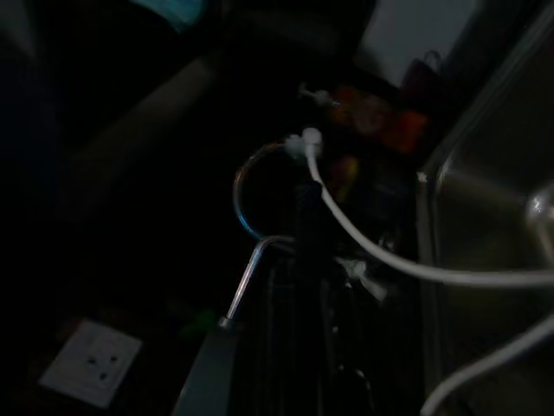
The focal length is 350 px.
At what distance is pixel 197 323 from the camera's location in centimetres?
48.2

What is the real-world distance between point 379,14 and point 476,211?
1.506ft

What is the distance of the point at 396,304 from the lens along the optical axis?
1.666ft

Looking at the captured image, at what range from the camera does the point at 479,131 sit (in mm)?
560

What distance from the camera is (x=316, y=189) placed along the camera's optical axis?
0.464 feet

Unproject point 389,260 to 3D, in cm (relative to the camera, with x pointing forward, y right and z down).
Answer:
(38.1, 12.0, 5.8)

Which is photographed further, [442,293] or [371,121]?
[371,121]

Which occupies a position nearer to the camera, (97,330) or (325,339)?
(325,339)

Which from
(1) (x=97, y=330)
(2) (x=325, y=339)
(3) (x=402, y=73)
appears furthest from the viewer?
(3) (x=402, y=73)

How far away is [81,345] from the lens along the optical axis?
0.440 meters

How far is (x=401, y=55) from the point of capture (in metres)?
0.754

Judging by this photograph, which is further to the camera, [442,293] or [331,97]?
[331,97]

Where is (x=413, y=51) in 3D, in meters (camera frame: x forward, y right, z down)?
(0.740, 0.283, -0.329)

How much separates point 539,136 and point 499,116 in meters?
0.064

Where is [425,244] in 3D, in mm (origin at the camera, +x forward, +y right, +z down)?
(527, 219, 56)

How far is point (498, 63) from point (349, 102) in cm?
25.3

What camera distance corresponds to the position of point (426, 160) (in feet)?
2.093

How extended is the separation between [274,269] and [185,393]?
9.97 inches

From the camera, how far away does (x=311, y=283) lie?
0.087m

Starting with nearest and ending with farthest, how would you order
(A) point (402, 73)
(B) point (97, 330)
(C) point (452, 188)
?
(B) point (97, 330)
(C) point (452, 188)
(A) point (402, 73)

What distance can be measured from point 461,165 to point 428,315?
0.285 meters

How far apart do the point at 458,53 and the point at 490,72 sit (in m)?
0.177

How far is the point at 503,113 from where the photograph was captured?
532mm
